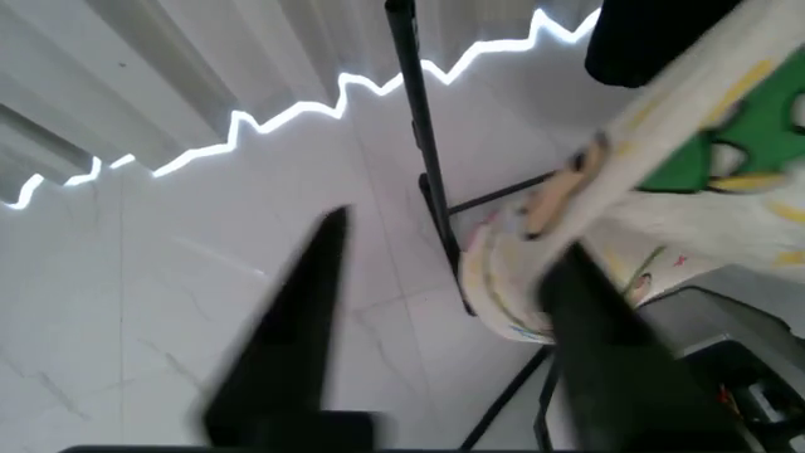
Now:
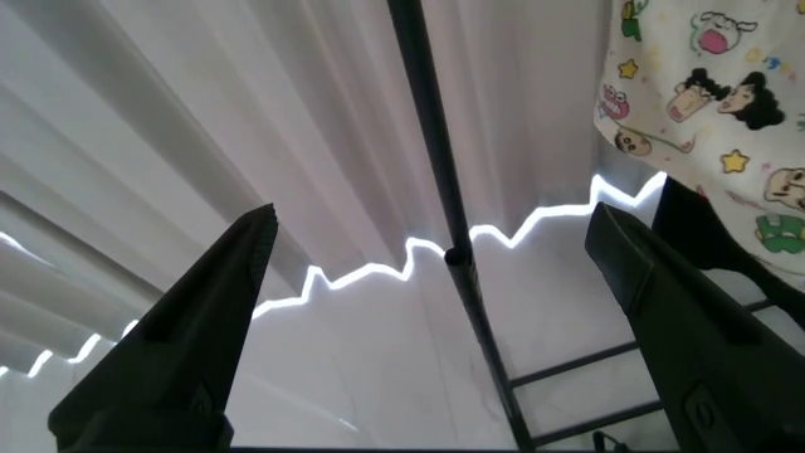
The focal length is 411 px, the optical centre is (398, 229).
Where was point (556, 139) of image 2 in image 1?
out of view
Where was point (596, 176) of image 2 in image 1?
[538, 10]
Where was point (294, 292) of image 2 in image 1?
[219, 139]
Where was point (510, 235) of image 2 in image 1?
[446, 71]
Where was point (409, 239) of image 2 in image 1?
[341, 75]
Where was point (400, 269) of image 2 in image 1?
[333, 106]
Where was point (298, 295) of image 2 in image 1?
[224, 141]
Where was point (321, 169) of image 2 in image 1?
out of view
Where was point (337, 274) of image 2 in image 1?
[266, 116]
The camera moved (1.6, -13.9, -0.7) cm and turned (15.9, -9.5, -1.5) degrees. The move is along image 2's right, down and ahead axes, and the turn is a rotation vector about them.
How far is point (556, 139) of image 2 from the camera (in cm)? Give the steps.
In image 1: out of view, so can't triangulate
Estimated depth ≈ 102.9 cm
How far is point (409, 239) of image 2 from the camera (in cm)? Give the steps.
In image 1: (341, 75)
Lens distortion: small
Corrected for the turn = (341, 75) rotated by (-15.9, 9.5, 1.5) degrees = (414, 196)
Parallax in y = 196 − 239 = -43 px
Pixels from centre = 196 − 229 = -33 px
Depth = (focal length × move down − pixels from centre × move ahead) / parallax = (411 × (-13.9) − (-33) × (-0.7)) / (-43) = (-5712.9 − 23.1) / (-43) = -5736 / (-43) = 133.4 cm
